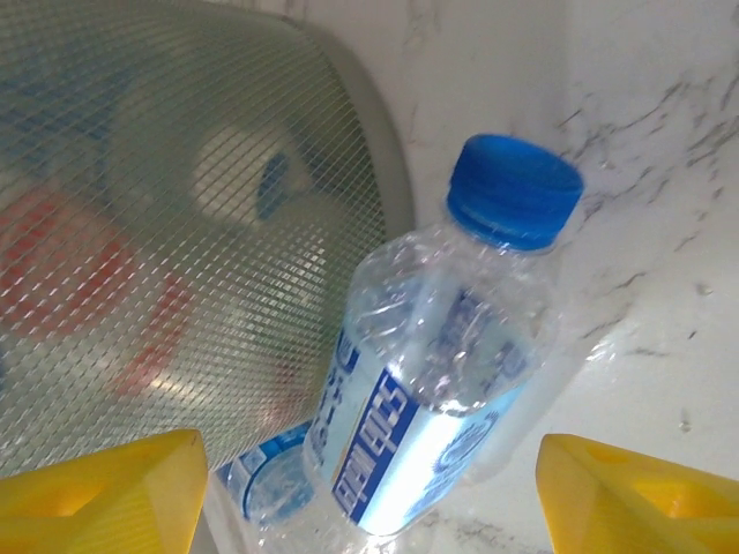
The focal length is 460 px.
> Identify the one closer to the camera: the spot at pixel (299, 141) or the spot at pixel (624, 57).
The spot at pixel (624, 57) is closer.
> From this vantage point, how far off is the spot at pixel (587, 46)? Roughly is fine.
The spot at pixel (587, 46) sits about 12 centimeters away.
> Which is farther away in this picture, the spot at pixel (312, 509) or the spot at pixel (470, 300)?
I think the spot at pixel (312, 509).
> What's the camera's distance to the spot at pixel (8, 297)? Roughly is fine.
It's 10 centimeters away.
> What distance separates the spot at pixel (353, 225) from the camera? Roughly is fine.
Its depth is about 17 centimeters.
> How far off is the spot at pixel (8, 297) from the spot at pixel (624, 57)? Roughly is fine.
Estimated: 16 centimeters.
> Let me check the distance from the spot at pixel (312, 509) to the spot at pixel (299, 141). Roughly is fine.
I get 20 centimeters.
